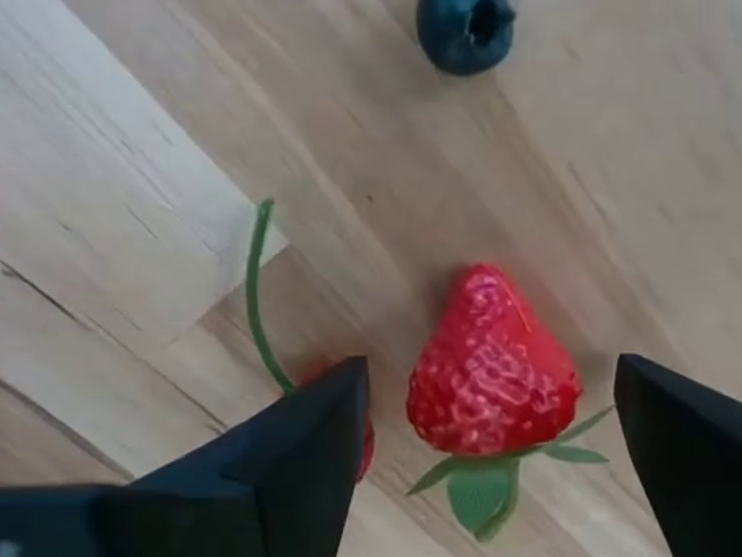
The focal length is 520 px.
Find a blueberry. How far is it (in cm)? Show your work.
Position in the image: (465, 29)
Opposite edges: (418, 38), (511, 38)
Size in pixels = 511 − 418 = 93 px
Physical size ≈ 1.4 cm
Distance = focal length × physical size / size in pixels = 520 × 1.4 / 93 = 7.8 cm
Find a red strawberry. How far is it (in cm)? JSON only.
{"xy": [487, 351], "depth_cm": 9.5}
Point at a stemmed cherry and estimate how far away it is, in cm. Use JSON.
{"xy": [252, 296], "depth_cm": 11.3}
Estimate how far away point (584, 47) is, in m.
0.085
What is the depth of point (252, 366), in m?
0.122
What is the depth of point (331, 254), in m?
0.107
